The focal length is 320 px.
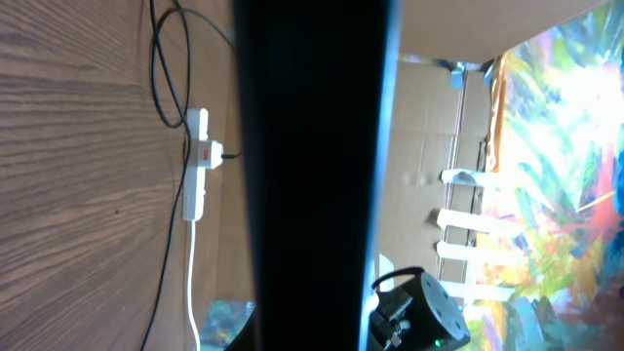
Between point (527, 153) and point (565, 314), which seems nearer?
point (527, 153)

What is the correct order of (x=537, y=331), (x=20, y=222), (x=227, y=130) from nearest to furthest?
(x=20, y=222) → (x=227, y=130) → (x=537, y=331)

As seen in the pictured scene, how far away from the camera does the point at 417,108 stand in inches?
40.32

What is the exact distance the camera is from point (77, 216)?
10.52 inches

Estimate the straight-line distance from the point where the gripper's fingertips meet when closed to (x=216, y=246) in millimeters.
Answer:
926

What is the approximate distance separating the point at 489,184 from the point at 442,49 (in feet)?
1.63

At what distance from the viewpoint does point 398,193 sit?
1.05 m

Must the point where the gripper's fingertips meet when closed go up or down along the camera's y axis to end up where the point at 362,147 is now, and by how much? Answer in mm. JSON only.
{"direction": "up", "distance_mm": 39}

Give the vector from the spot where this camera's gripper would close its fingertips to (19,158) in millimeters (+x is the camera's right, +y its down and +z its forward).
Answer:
(-189, -45, 109)

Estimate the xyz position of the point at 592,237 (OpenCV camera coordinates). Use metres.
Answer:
(1.035, 0.227, 1.162)

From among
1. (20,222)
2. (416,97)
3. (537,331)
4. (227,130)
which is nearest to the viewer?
(20,222)

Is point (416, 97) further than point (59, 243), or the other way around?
point (416, 97)

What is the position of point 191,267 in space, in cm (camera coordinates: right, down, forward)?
(-24.6, 18.5, 64.0)

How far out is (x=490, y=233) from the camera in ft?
3.64

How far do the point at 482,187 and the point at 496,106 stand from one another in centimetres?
27.5

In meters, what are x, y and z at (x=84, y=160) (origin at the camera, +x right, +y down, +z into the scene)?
(-0.198, -0.014, 0.272)

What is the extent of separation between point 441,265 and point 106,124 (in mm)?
1091

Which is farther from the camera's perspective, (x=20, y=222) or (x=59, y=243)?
(x=59, y=243)

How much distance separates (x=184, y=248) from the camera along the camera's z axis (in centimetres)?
60.2

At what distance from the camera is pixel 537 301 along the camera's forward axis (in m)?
1.17

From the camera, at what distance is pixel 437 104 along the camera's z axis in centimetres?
102.9

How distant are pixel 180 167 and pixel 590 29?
1363 millimetres

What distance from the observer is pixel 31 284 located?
0.731 ft

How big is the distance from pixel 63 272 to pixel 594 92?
4.872 feet

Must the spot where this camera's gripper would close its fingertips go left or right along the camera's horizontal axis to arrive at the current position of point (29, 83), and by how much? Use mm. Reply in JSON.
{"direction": "left", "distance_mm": 186}

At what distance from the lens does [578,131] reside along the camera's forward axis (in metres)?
1.09
